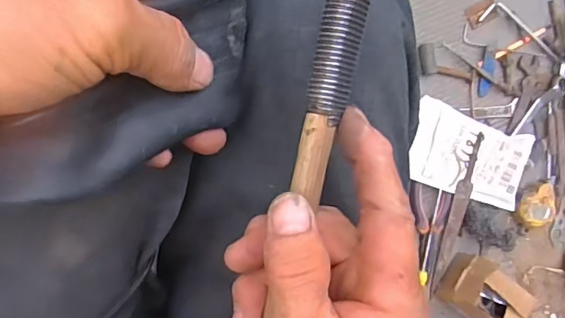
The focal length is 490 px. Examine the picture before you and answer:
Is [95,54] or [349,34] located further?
[349,34]

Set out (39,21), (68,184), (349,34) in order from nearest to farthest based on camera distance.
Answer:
1. (39,21)
2. (68,184)
3. (349,34)

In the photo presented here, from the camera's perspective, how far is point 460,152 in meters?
0.738

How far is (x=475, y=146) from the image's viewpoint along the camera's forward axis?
0.735 m

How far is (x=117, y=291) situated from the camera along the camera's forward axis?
0.257 meters

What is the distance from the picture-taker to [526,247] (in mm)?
811

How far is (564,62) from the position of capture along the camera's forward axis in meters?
0.771

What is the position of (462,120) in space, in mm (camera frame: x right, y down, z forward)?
(264, -54, 736)

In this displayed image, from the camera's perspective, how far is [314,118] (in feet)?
0.627

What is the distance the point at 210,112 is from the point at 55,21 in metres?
0.081

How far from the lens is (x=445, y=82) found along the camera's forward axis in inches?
29.62

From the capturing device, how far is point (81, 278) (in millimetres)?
231

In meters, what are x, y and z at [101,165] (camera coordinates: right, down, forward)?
(-0.064, 0.003, 0.168)

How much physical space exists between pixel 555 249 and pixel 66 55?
876 mm

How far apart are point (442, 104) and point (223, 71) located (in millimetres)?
600

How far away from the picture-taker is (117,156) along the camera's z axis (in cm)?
17.1

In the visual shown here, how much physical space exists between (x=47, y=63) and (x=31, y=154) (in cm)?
5.2

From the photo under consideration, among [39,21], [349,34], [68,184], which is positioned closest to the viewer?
[39,21]

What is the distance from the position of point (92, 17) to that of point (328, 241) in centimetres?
12.6

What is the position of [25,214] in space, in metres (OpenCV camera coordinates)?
(-0.112, 0.024, 0.207)

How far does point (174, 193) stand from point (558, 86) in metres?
0.724
